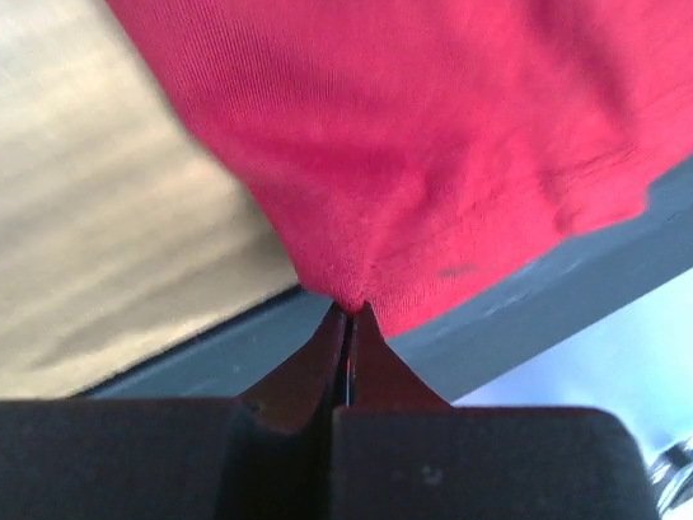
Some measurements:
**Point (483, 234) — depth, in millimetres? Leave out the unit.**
169

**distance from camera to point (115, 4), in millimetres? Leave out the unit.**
98

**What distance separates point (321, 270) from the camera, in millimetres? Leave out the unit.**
143

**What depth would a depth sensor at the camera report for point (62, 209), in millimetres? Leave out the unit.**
123

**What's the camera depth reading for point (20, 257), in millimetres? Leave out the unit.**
126

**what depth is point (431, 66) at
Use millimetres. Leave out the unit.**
134

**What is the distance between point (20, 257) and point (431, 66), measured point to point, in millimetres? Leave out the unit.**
117

